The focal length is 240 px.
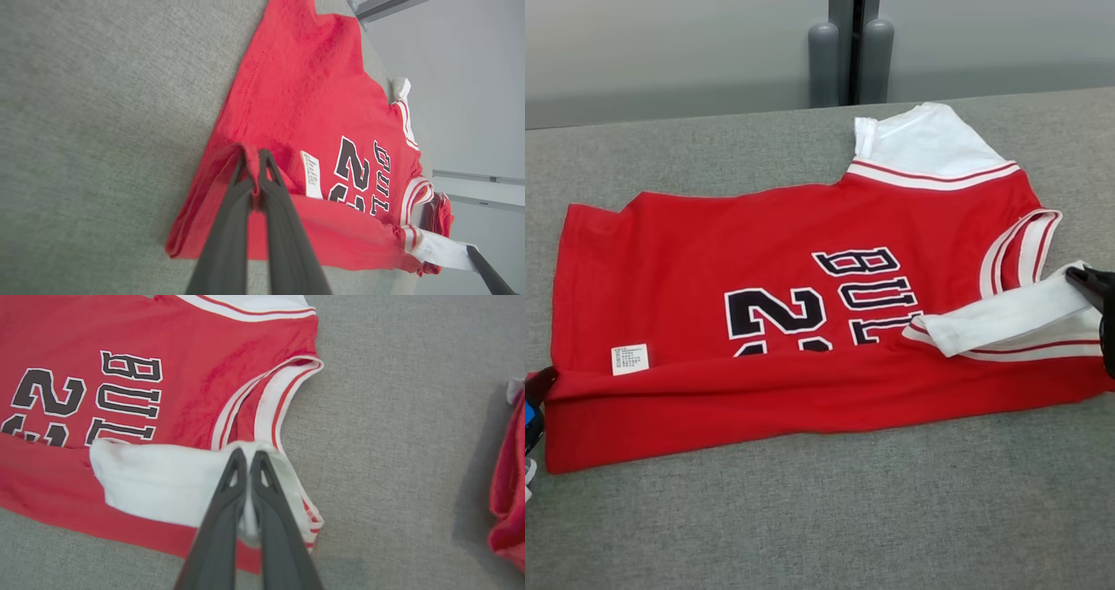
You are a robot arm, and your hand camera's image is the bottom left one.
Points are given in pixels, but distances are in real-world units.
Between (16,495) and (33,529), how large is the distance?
3.3 centimetres

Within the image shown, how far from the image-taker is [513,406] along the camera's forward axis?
0.202m

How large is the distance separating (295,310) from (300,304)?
0.035 ft

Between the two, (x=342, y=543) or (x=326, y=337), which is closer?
(x=342, y=543)

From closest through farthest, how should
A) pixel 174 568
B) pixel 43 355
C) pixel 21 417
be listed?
1. pixel 174 568
2. pixel 21 417
3. pixel 43 355

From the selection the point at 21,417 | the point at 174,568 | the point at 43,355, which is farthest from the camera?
the point at 43,355

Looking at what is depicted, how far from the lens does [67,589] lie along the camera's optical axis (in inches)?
6.86

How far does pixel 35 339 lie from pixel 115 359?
10.4cm

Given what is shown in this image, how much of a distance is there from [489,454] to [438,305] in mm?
154

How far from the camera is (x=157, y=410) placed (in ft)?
0.664

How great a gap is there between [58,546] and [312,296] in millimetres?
321

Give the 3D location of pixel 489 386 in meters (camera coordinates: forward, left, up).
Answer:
(0.208, -0.194, 0.048)

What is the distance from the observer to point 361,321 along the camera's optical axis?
23.1 centimetres

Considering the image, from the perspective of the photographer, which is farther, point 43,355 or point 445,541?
point 43,355

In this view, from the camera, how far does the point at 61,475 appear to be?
17.5 centimetres

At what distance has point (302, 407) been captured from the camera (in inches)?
7.96

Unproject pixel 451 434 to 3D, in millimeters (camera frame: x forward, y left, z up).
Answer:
(194, -149, 6)

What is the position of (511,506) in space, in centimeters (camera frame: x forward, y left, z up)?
(14.5, -15.0, -3.9)

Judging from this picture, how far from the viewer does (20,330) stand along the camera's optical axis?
0.235 metres

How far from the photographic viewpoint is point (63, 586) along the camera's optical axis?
0.574 feet

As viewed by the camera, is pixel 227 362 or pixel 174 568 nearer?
pixel 174 568

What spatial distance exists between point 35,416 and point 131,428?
9.9cm

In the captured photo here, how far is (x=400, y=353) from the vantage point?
0.218 meters
